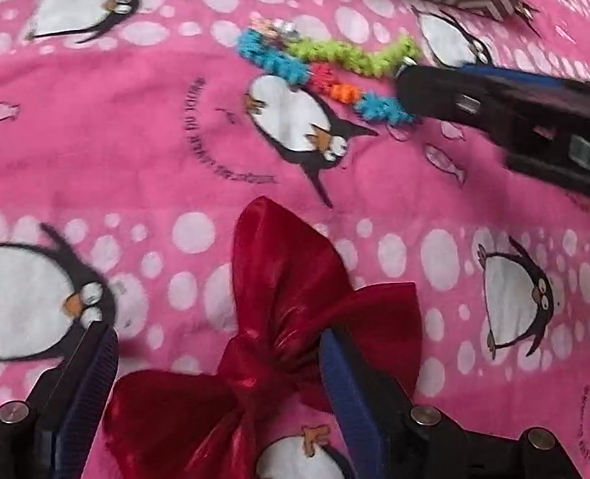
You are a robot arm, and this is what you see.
**How far does the surface at (221, 350) sit from the surface at (70, 57)? Reply in plain English.**
The vector from the surface at (70, 57) to the surface at (221, 350) has a length of 12.8 cm.

**I'd like the distance from the camera to the surface at (70, 57). Reply in plain English.**
The surface at (70, 57) appears at a camera distance of 14.1 cm.

**how far away is the surface at (195, 128) from the surface at (356, 363)
Reply in plain English.**
A straight line from the surface at (356, 363) to the surface at (195, 128) would be 9.9 cm long.

**Tell me: the surface at (221, 350) or the surface at (356, 363), which is nearer the camera? Reply in plain English.**
For the surface at (221, 350) versus the surface at (356, 363), closer to the camera is the surface at (356, 363).

